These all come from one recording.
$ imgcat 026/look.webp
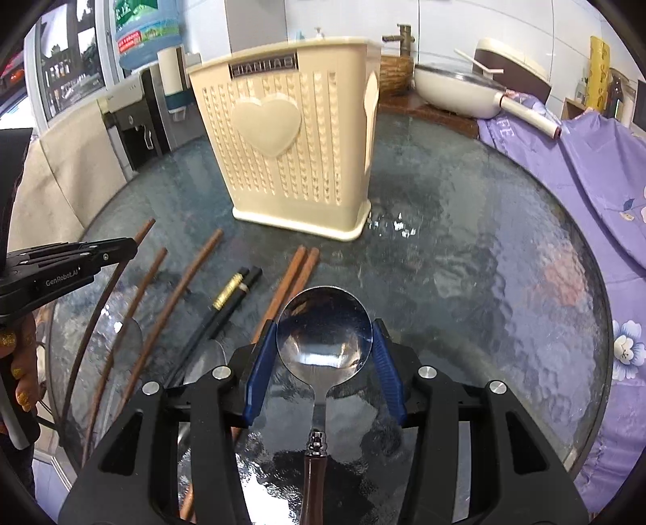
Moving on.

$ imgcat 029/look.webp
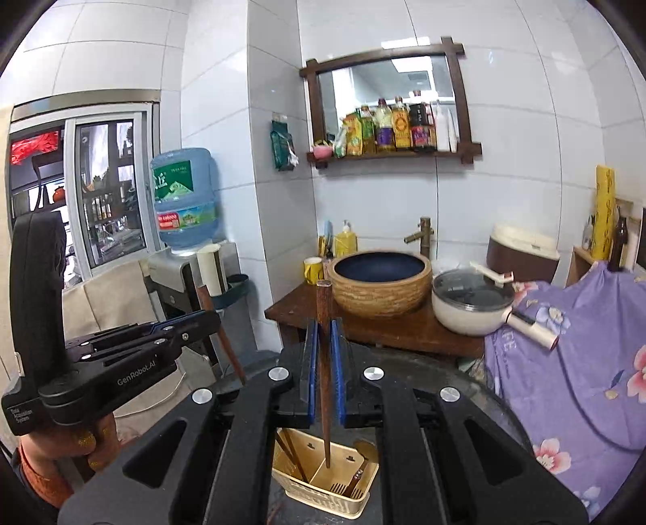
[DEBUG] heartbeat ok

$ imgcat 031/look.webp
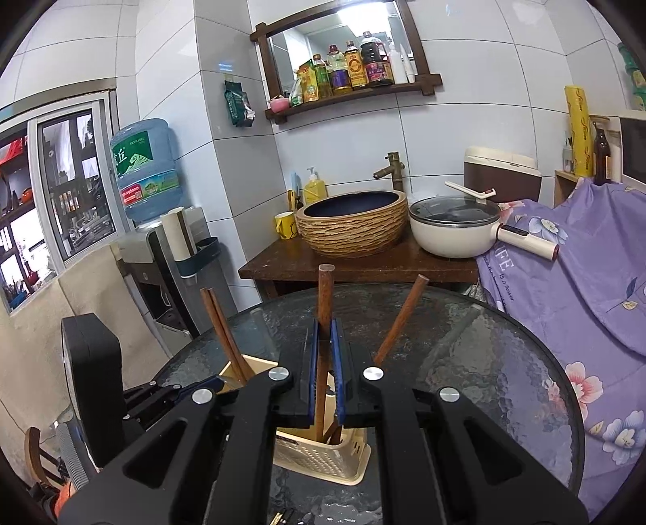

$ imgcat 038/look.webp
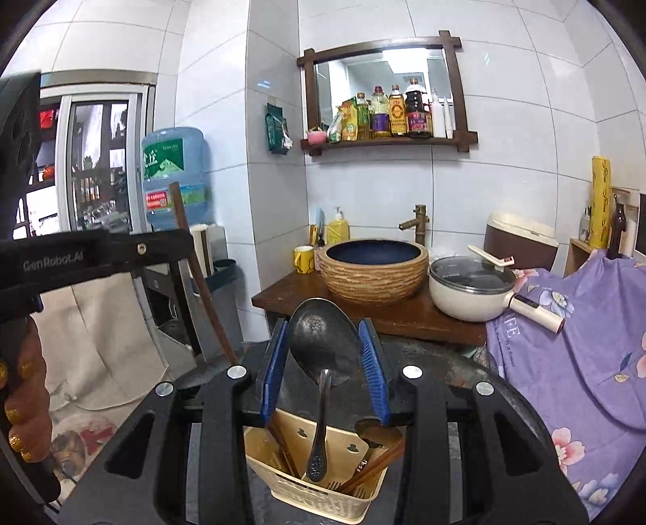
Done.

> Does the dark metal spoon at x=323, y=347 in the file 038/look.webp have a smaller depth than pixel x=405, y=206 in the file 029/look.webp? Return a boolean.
True
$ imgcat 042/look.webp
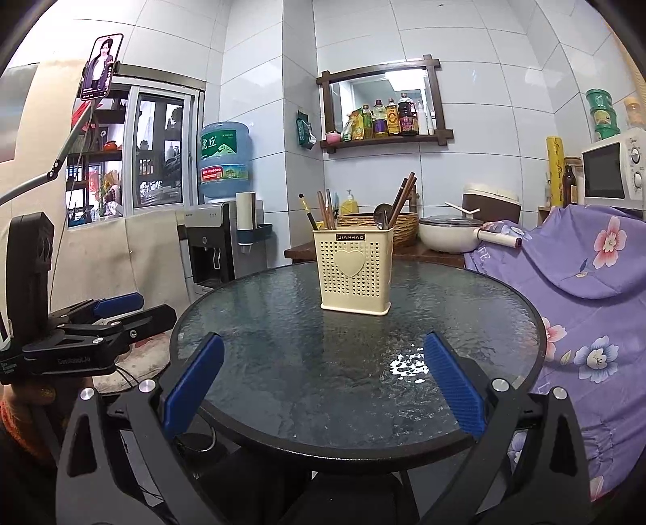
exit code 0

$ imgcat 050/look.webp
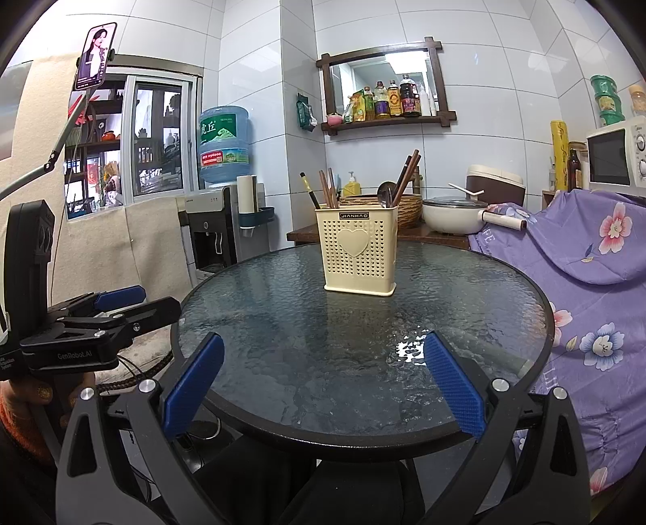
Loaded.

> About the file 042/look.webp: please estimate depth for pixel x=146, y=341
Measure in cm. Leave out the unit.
52.7
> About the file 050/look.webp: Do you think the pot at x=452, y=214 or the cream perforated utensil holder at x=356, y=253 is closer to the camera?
cream perforated utensil holder
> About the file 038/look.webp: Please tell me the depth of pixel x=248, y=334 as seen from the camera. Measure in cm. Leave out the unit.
107.7
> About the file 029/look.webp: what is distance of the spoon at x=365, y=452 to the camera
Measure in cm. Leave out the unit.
21.3
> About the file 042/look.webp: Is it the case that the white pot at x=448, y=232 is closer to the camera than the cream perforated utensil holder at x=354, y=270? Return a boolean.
False
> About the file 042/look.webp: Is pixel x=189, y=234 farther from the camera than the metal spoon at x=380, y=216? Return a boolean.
True
